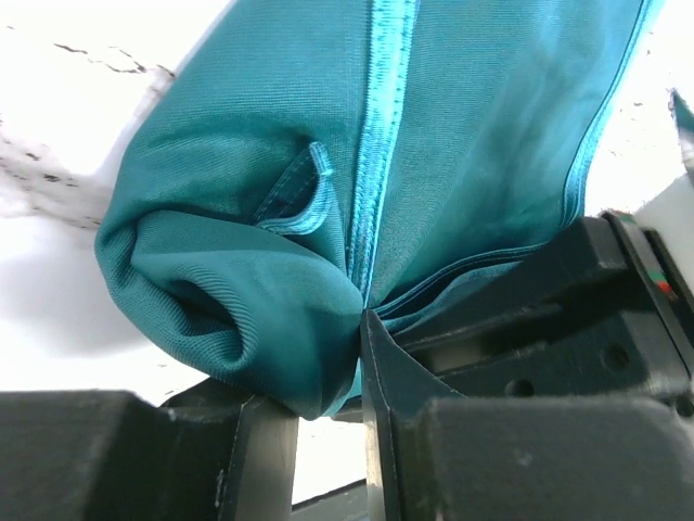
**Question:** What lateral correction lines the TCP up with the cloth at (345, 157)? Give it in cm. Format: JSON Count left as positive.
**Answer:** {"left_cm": -0.5}

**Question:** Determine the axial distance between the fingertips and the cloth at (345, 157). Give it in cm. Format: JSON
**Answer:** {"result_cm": 2.5}

